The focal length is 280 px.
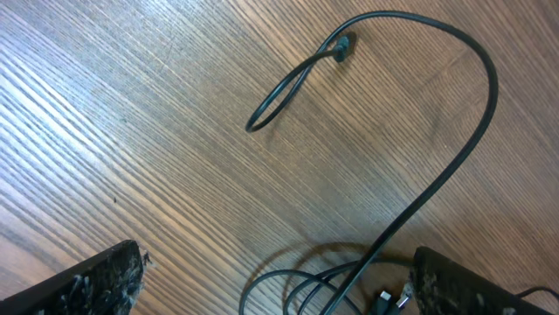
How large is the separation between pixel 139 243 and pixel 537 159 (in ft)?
1.078

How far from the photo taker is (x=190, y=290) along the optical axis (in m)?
0.244

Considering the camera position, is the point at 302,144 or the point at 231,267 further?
the point at 231,267

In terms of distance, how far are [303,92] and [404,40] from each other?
0.254 feet

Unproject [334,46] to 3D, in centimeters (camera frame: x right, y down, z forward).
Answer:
(3.7, -7.6, 19.2)

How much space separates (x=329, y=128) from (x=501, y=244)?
0.192m

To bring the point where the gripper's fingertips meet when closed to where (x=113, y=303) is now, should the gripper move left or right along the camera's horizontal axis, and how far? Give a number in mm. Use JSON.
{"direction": "left", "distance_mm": 48}

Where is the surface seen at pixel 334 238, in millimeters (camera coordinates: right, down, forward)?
(46, 67, 236)

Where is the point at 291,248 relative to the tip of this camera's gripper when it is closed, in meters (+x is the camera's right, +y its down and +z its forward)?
(0.010, 0.042, 0.141)

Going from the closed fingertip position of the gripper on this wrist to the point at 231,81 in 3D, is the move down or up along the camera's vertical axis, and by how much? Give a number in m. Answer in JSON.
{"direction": "up", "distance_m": 0.086}

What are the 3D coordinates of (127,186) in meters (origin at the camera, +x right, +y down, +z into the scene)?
(-0.115, 0.021, 0.213)

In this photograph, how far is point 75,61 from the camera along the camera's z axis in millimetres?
185

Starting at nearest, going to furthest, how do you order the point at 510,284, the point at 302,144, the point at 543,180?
the point at 302,144 < the point at 543,180 < the point at 510,284

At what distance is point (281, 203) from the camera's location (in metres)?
0.224

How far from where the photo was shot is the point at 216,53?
189mm

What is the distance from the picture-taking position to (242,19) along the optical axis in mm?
184

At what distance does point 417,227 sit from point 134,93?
0.243 m

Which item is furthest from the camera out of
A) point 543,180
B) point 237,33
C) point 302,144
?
point 543,180

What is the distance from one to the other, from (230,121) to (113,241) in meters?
0.138

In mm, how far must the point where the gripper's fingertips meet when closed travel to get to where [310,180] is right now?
128

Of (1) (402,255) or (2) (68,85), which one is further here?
(1) (402,255)

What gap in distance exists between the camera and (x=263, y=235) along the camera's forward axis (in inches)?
9.11

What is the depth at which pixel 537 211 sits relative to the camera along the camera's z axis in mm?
240

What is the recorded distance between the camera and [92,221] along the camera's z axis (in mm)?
219

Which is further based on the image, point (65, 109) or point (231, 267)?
point (231, 267)

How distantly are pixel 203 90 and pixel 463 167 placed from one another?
0.209 m

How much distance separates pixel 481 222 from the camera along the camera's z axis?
24.0cm
